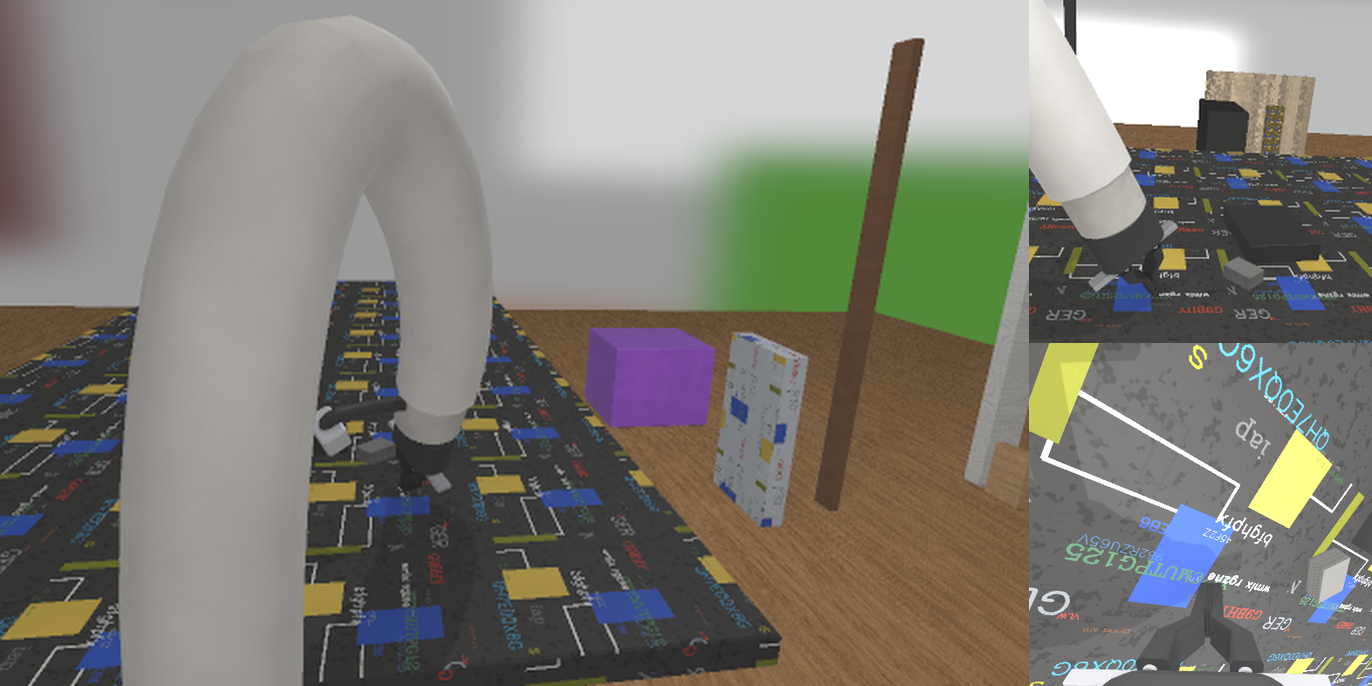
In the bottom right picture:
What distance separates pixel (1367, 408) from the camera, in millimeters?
Approximately 126 millimeters.
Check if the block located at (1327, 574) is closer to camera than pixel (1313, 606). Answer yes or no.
yes
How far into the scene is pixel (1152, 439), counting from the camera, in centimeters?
That's 9.8 centimeters.
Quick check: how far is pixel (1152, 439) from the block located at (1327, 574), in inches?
About 6.1 inches, straight-line.
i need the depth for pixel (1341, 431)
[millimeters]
About 127 millimeters.
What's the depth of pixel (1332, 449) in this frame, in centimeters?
It's 13.0 centimeters away.
